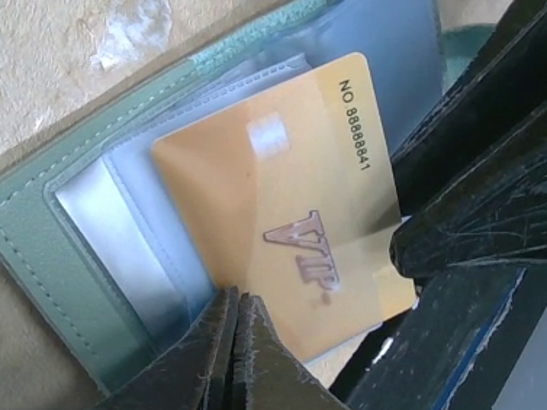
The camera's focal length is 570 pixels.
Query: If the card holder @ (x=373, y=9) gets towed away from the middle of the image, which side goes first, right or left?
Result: Right.
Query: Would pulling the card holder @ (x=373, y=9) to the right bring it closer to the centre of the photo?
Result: No.
